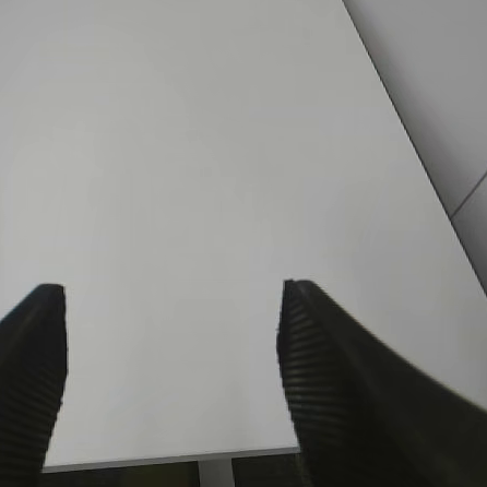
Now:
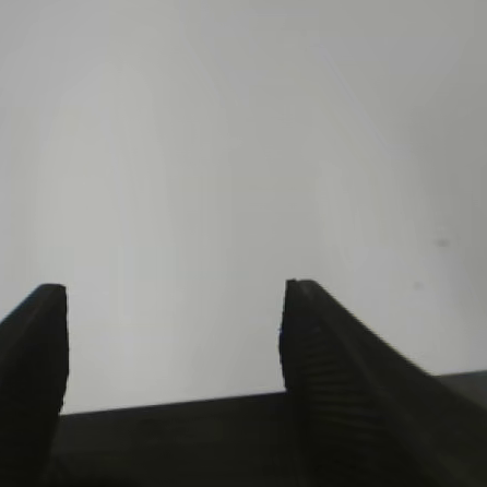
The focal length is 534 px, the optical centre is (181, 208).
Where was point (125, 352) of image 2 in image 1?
hidden
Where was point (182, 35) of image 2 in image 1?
[124, 113]
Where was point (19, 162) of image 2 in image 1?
out of view
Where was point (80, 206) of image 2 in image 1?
[6, 254]
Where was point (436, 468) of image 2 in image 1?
on the gripper
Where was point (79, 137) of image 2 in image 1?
[14, 190]
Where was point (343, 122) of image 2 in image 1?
[264, 198]
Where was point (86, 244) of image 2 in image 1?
[8, 290]
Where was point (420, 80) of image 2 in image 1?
[332, 169]
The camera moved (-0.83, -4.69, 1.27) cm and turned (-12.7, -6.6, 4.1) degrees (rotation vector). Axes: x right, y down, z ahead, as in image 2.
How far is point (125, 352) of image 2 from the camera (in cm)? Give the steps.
In image 1: hidden, so can't triangulate
Depth by eye ≈ 35.1 cm
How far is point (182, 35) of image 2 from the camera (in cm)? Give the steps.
In image 1: (124, 113)
Lens distortion: small
Corrected for the turn = (124, 113) rotated by (12.7, 6.6, -4.1) degrees = (173, -13)
Parallax in y = -13 − 35 = -48 px
Pixels from centre = -13 − 208 = -221 px
Depth = (focal length × move down − pixels from centre × move ahead) / parallax = (534 × (-4.69) − (-221) × 1.27) / (-48) = (-2504.46 − (-280.67)) / (-48) = -2223.79 / (-48) = 46.3 cm
